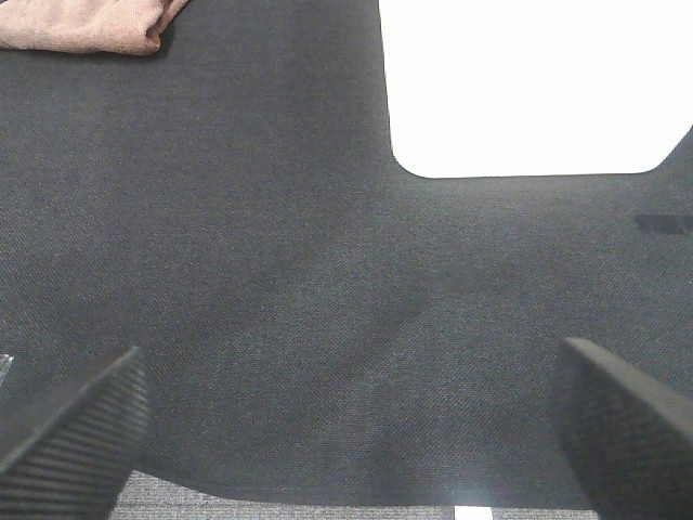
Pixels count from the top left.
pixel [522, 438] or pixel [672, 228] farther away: pixel [672, 228]
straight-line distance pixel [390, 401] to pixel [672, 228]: 24.6 centimetres
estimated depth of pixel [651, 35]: 31.2 centimetres
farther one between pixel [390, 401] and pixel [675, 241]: pixel [675, 241]
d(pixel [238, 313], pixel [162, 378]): 6.0 centimetres
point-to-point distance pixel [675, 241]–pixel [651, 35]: 15.6 centimetres
